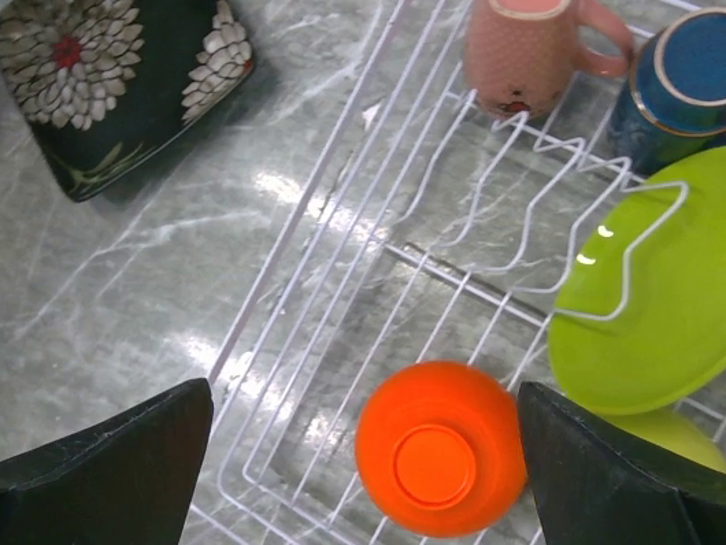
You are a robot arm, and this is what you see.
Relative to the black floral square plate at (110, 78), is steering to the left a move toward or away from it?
Toward
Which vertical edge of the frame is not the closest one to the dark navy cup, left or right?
Left
